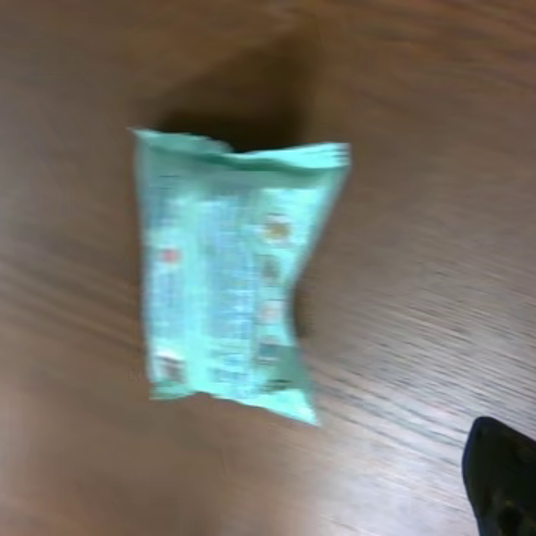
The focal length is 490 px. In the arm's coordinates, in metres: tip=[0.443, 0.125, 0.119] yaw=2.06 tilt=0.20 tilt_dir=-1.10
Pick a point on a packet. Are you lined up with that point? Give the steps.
Packet: pixel (235, 206)
Spot straight below the gripper: (266, 261)
Error right in the image ~ -0.011 m
Error up in the image ~ 0.020 m
Image right, in the arm's axes = (cos(yaw), sin(yaw)) = (cos(2.06), sin(2.06)) = (-0.470, 0.883)
Image up, in the arm's axes = (-sin(yaw), cos(yaw)) = (-0.883, -0.470)
Move = error right * image right + error up * image up = -0.011 * (-0.470, 0.883) + 0.020 * (-0.883, -0.470) = (-0.012, -0.019) m
New position = tip + move = (0.443, 0.125) + (-0.012, -0.019) = (0.431, 0.106) m
Distance to move = sqrt((-0.012)**2 + (-0.019)**2) = 0.022 m
Lined up (within 0.02 m)? 0.022 >= 0.02, so no
